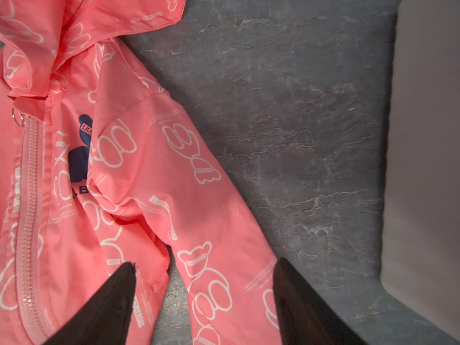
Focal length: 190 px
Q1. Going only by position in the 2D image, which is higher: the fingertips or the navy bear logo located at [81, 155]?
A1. The navy bear logo located at [81, 155].

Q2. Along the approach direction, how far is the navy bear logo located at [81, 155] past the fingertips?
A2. 11.9 cm.

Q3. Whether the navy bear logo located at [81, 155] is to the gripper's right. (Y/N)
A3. N.

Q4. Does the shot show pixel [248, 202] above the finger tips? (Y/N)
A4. Y.

